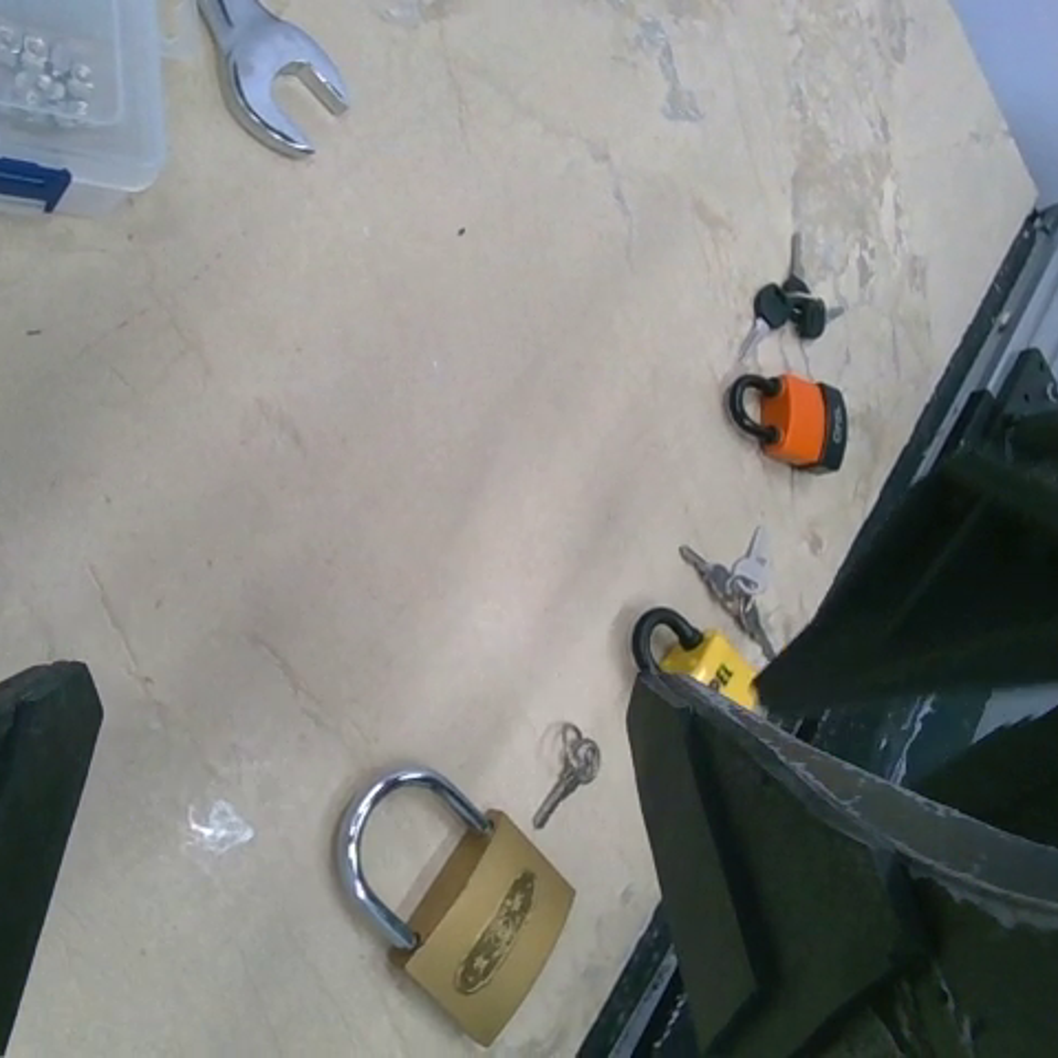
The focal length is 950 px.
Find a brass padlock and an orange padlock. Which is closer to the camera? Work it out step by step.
Brass padlock: pixel (474, 942), depth ≈ 33.6 cm
Orange padlock: pixel (801, 428), depth ≈ 48.3 cm
Compare the depths: 33.6 < 48.3
Answer: brass padlock
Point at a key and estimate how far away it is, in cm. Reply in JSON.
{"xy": [578, 748], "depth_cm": 39.8}
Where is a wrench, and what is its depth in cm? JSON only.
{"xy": [267, 49], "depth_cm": 34.4}
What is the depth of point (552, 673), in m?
0.40
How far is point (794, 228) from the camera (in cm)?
53.8
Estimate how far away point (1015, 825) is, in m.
0.27
